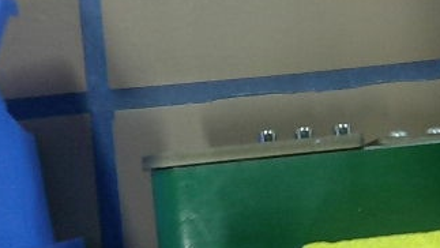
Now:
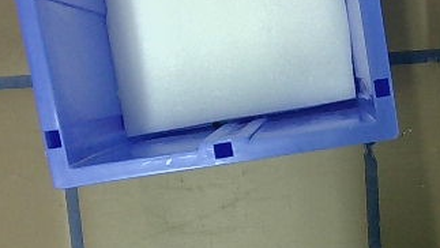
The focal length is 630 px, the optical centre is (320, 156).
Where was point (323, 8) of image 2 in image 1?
out of view
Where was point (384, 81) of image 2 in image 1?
out of view
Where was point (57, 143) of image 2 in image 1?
out of view
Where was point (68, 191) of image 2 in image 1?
out of view
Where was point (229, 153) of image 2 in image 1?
out of view
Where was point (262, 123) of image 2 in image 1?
out of view
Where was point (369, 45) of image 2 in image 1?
out of view
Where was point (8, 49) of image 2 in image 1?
out of view
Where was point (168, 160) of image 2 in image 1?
out of view
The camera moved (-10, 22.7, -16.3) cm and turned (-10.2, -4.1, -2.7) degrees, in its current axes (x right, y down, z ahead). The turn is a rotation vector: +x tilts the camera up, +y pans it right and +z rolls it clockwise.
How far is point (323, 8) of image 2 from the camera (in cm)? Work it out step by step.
Same point in image 1: out of view, so can't triangulate
Depth ≈ 44.6 cm
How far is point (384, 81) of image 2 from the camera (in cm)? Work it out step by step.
Same point in image 1: out of view, so can't triangulate
Depth ≈ 35.1 cm
